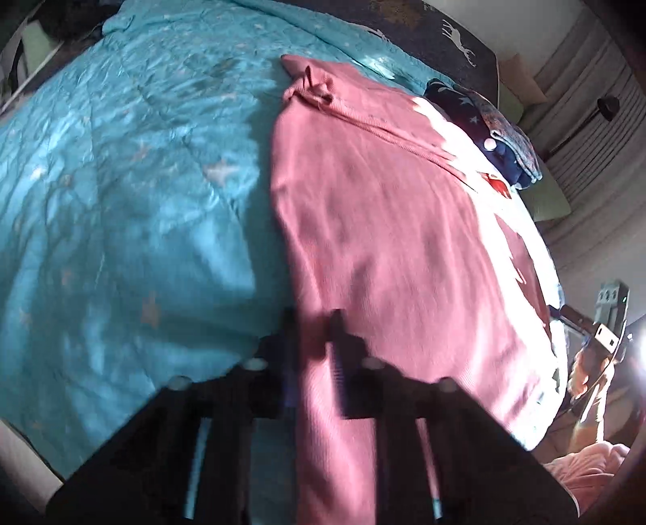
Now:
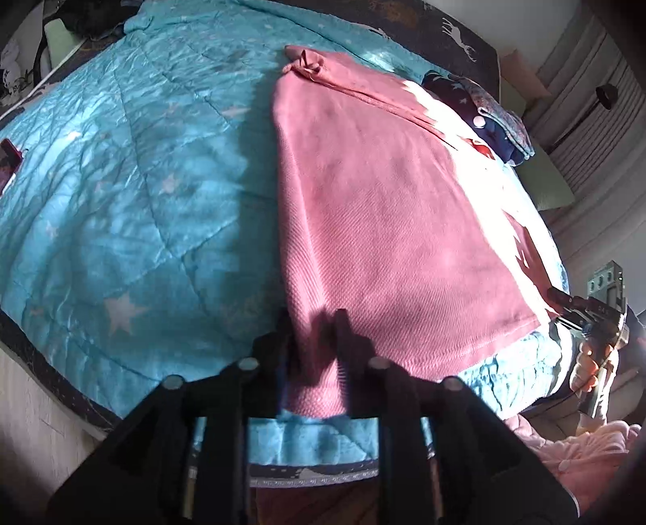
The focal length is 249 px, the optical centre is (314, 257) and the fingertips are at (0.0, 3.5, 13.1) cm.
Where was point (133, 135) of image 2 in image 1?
[99, 189]
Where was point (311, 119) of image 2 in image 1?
[326, 178]
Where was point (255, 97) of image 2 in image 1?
[249, 142]
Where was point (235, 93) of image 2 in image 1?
[222, 133]
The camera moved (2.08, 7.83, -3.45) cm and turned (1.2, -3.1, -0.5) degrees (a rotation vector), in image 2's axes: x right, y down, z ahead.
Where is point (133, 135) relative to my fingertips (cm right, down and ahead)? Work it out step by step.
Match in image 1: (99, 189)
Lens distortion: too large to triangulate
Depth by eye: about 18.8 cm
Right of the camera: about -19.2 cm
Down from the camera: about -12.9 cm
Offset = (right, down, depth) - fingertips = (-19.2, -12.9, 18.8) - (0.0, 3.5, 13.1) = (-19.2, -16.4, 5.7) cm
Between the fingers? no
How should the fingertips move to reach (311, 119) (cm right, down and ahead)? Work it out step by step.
Match in image 1: (326, 178)
Lens distortion: too large to triangulate
Depth by eye: about 19.5 cm
Right of the camera: about -0.3 cm
Down from the camera: about -12.1 cm
Offset = (right, down, depth) - fingertips = (-0.3, -12.1, 19.5) - (0.0, 3.5, 13.1) = (-0.3, -15.6, 6.4) cm
Between the fingers? no
